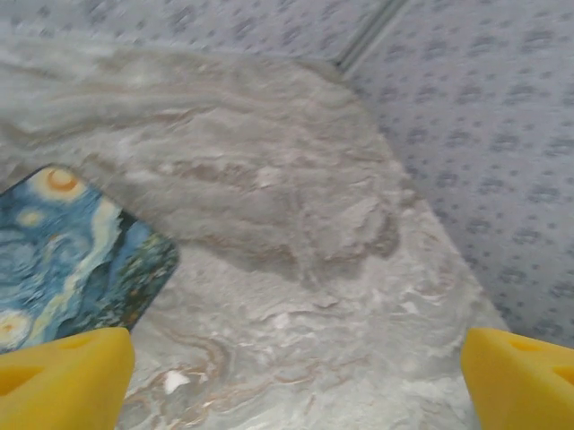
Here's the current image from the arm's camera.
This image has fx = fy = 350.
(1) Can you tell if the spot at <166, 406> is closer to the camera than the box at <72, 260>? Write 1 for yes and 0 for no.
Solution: 0
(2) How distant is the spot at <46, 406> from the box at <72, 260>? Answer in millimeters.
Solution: 218 millimeters.
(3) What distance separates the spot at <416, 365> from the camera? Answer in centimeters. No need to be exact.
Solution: 49 centimeters.
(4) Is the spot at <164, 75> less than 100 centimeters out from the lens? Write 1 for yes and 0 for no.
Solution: 1
